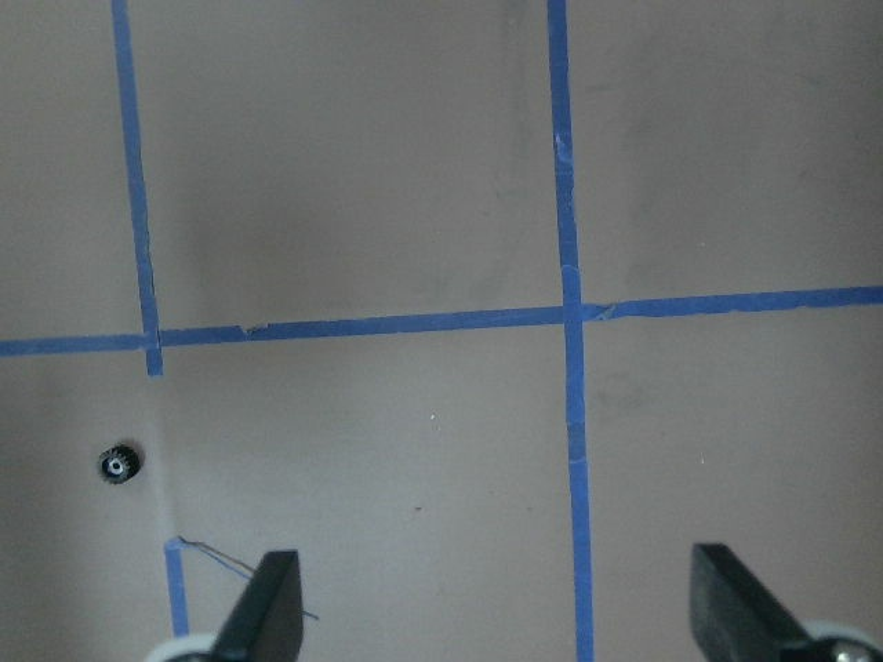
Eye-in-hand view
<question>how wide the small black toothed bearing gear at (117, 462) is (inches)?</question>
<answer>roughly 1.0 inches</answer>
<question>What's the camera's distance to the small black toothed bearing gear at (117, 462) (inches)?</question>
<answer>roughly 15.1 inches</answer>
